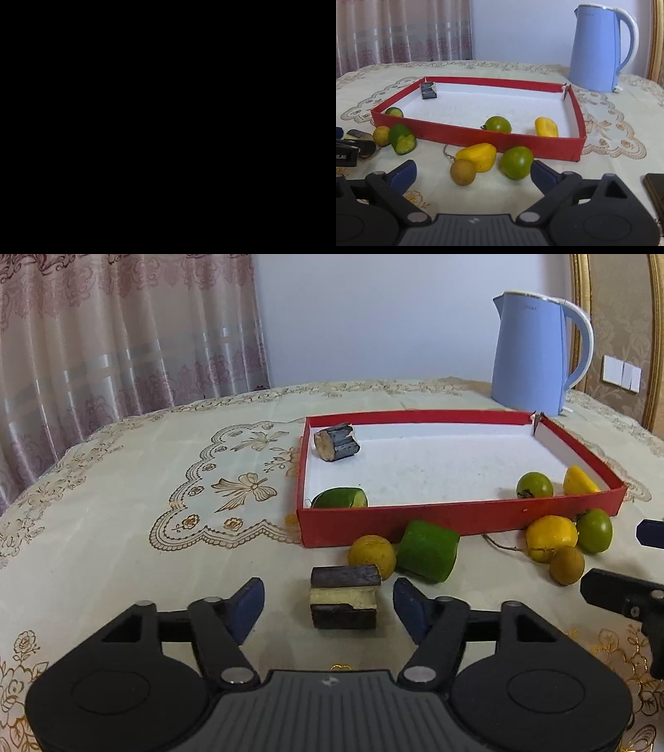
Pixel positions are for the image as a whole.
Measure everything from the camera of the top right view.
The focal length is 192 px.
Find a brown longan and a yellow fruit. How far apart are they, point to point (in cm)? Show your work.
Brown longan: at (462, 172), depth ≈ 18.0 cm
Yellow fruit: at (479, 156), depth ≈ 19.8 cm
Difference in the image plane ≈ 2.0 cm
Depth difference = 19.8 - 18.0 = 1.8 cm
Total distance = √(difference in the image plane² + depth difference²) = √(2.0² + 1.8²) = 2.7 cm
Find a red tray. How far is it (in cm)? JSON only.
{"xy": [469, 135], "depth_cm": 23.0}
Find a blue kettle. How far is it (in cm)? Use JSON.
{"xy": [600, 49], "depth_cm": 38.4}
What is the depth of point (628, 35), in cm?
75.2
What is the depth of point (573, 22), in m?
0.949
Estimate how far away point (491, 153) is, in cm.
20.3
